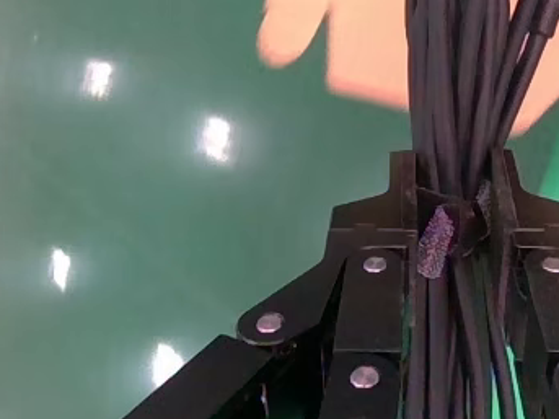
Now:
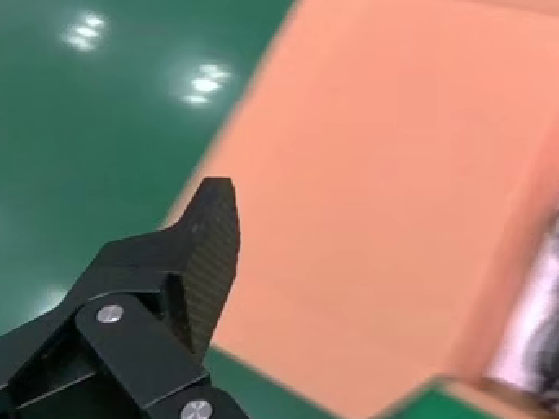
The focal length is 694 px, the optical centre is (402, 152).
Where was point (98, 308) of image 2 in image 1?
on the gripper
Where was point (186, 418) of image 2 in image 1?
on the gripper
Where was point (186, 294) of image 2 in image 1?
on the gripper
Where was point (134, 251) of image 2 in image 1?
on the gripper
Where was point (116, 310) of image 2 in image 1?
on the gripper
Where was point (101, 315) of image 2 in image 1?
on the gripper
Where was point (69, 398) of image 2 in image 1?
on the gripper
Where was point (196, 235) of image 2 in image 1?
on the gripper
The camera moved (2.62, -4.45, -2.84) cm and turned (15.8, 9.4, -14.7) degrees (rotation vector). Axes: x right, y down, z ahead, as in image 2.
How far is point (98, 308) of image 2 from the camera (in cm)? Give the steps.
Match in image 1: it moves with the camera, so can't triangulate
Depth by eye ~ 10.6 cm
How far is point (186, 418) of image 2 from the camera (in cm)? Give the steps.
Match in image 1: it moves with the camera, so can't triangulate
Depth by eye ~ 8.5 cm
